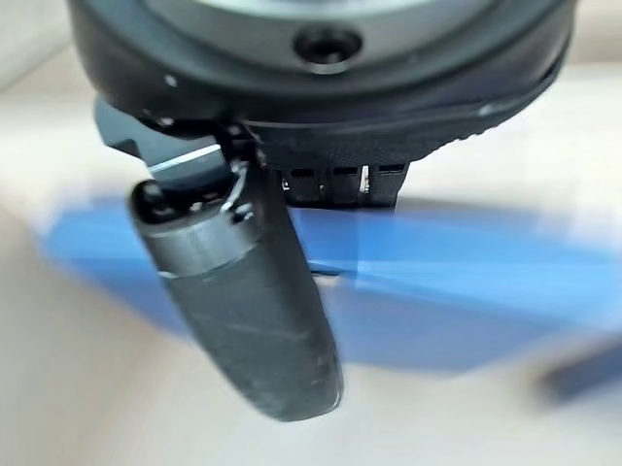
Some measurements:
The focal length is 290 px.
<question>Is the spot at (586,280) more in the foreground than the spot at (293,264)? Write 1 for yes and 0 for no.</question>
<answer>0</answer>
<question>Find the depth of the spot at (150,138).</question>
<answer>5.6 cm or so.</answer>
<question>i need the depth for the spot at (295,365)</question>
<answer>About 8.1 cm from the camera.</answer>
<question>So which is further, the spot at (515,133) or the spot at (287,348)?</question>
<answer>The spot at (515,133) is farther.</answer>
<question>How long would a straight line from the spot at (515,133) to the spot at (293,264) be?</question>
<answer>Around 13.6 cm, point to point.</answer>
<question>What's the depth to the spot at (295,244)?</question>
<answer>I'd say 6.9 cm.</answer>
